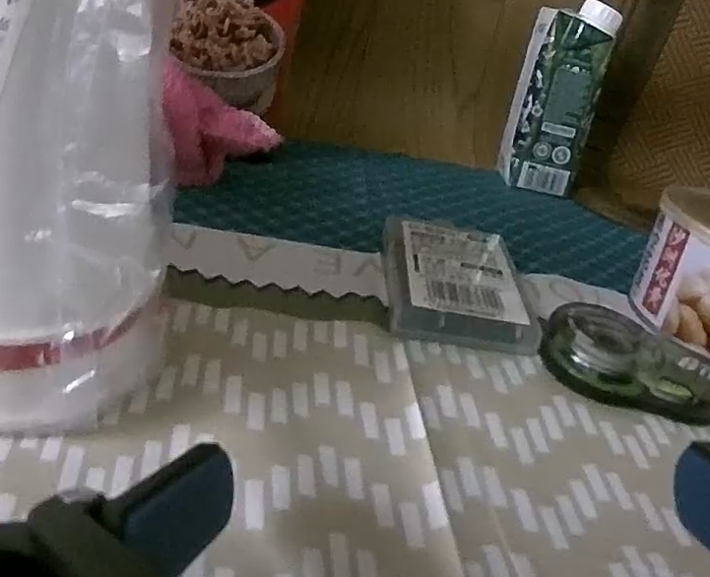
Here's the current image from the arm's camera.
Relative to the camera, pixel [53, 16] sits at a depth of 0.14 m.
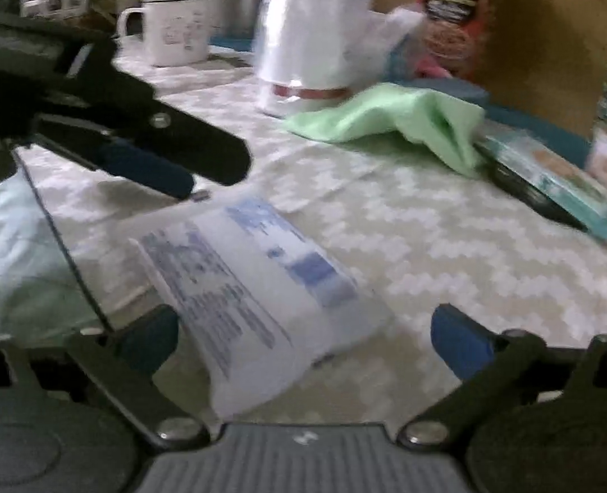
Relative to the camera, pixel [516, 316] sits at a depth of 0.17 m.
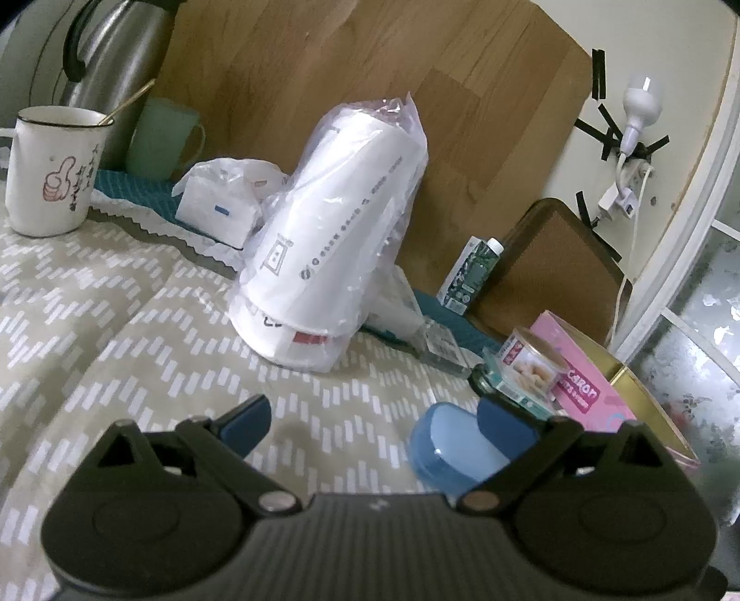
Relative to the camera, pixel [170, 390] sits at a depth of 0.14 m.
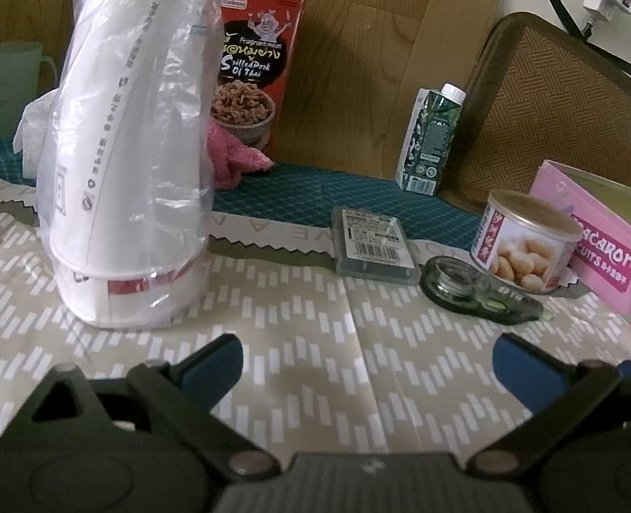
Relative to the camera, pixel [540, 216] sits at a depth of 0.29 m.
